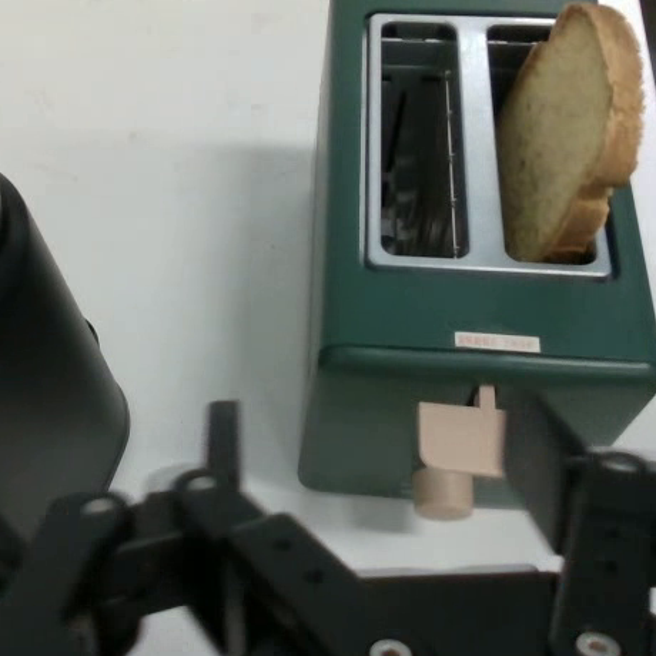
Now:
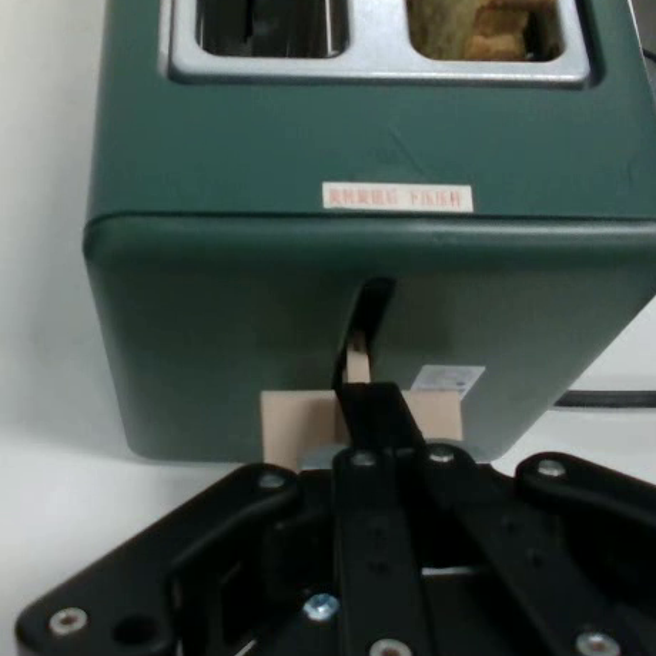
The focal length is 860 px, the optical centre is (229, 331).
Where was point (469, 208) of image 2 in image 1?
[537, 350]
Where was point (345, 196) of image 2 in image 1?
[467, 340]
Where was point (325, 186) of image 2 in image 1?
[456, 333]
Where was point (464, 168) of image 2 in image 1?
[535, 327]
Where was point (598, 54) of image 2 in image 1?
[616, 262]
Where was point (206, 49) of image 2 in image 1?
[384, 247]
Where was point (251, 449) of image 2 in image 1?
[384, 486]
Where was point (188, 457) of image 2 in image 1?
[340, 490]
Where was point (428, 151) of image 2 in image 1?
[514, 316]
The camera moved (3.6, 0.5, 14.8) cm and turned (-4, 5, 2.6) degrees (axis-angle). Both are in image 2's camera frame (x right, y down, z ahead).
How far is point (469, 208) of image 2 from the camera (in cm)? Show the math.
Match in image 1: (537, 350)
Lens distortion: small
Without the rotation = (537, 350) rotated by (4, -5, -2.6) degrees = (454, 278)
Shift in y = 278 - 208 = 70 px
Pixels from centre = 278 - 331 = -53 px
Depth = (focal length * move down - pixels from centre * move ahead) / shift = (860 * 0.5 - (-53) * 14.8) / 70 = (430 - (-784.4)) / 70 = 1214.4 / 70 = 17.3 cm
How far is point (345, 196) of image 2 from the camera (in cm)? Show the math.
Match in image 1: (467, 340)
Lens distortion: small
Without the rotation = (467, 340) rotated by (4, -5, -2.6) degrees = (387, 271)
Shift in y = 271 - 196 = 75 px
Pixels from centre = 271 - 331 = -60 px
Depth = (focal length * move down - pixels from centre * move ahead) / shift = (860 * 0.5 - (-60) * 14.8) / 75 = (430 - (-888)) / 75 = 1318 / 75 = 17.6 cm
